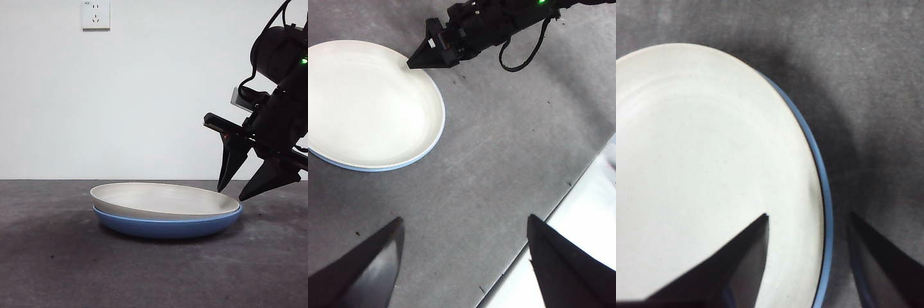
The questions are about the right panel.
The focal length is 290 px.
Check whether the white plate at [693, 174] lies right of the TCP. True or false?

False.

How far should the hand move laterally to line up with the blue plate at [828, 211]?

Right by 0.9 cm.

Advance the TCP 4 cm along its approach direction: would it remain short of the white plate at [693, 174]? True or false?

True.

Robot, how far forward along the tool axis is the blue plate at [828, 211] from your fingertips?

0.8 cm.

